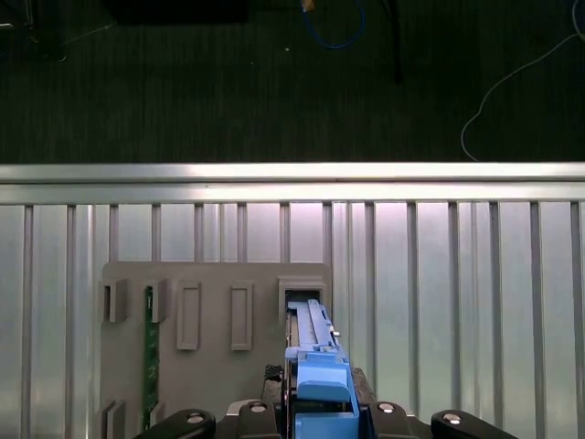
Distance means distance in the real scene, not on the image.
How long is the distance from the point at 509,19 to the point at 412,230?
1.263m

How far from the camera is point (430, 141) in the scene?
1.179 metres

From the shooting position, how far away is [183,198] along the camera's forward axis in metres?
0.333

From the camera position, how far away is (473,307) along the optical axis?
1.109 ft

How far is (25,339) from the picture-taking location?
0.327 m

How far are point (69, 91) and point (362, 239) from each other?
122.5 cm

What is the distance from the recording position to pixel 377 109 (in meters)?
1.176

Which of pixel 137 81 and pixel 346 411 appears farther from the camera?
pixel 137 81

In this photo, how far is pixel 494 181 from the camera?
34.1cm

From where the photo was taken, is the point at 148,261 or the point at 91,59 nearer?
the point at 148,261

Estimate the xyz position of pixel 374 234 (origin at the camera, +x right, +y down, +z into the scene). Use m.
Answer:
(0.076, 0.010, 0.339)

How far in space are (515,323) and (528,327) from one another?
0.013 meters

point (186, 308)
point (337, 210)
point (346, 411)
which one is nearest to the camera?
point (346, 411)

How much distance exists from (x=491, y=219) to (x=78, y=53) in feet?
4.362

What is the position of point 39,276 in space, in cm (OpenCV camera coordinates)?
(-23.3, 4.8, 32.9)

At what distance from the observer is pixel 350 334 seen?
335mm

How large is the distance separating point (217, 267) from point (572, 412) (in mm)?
358

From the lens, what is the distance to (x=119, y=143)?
1160mm

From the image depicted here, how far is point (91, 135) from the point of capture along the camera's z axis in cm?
116.0

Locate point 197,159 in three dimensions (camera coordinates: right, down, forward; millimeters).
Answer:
(-306, -208, 1163)

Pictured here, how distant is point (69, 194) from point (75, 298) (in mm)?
96

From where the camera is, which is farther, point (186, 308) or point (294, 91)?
point (294, 91)

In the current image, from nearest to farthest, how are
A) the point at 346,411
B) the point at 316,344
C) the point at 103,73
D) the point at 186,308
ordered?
the point at 346,411
the point at 316,344
the point at 186,308
the point at 103,73
